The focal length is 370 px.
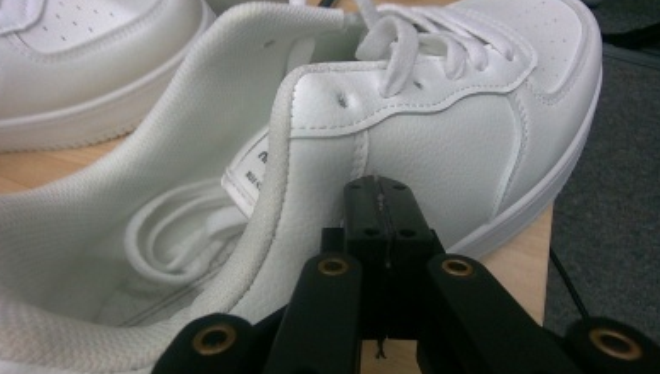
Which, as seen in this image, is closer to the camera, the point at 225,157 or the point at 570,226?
the point at 225,157

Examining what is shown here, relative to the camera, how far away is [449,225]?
14.7cm

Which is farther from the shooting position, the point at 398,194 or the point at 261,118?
the point at 261,118

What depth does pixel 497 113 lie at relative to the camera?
0.154 meters

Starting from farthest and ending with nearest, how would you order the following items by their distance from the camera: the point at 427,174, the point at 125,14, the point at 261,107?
the point at 125,14, the point at 261,107, the point at 427,174

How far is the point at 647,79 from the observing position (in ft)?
3.344

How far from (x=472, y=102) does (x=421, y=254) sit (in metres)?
0.095

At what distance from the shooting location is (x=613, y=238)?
0.806 meters

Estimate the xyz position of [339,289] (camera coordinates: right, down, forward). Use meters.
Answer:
(0.002, 0.018, 0.066)

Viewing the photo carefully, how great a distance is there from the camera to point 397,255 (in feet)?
0.258

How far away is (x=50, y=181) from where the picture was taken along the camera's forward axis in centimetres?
20.6

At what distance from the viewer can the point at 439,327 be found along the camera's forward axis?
0.068 m

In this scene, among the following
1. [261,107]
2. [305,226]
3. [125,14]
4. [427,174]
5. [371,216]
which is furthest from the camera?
[125,14]

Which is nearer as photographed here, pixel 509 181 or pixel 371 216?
pixel 371 216

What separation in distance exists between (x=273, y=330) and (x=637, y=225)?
103.4 centimetres

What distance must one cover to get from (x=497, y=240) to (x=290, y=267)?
10.7 centimetres

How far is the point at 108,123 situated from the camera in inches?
8.07

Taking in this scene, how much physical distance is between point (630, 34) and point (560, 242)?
709mm

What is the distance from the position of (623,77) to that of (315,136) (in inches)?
50.00

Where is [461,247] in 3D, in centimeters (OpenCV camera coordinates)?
(5.5, 2.5, 15.2)

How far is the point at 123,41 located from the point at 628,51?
53.68 inches

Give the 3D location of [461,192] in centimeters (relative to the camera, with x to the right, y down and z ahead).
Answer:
(5.2, 0.2, 14.5)

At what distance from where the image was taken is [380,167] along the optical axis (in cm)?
12.8
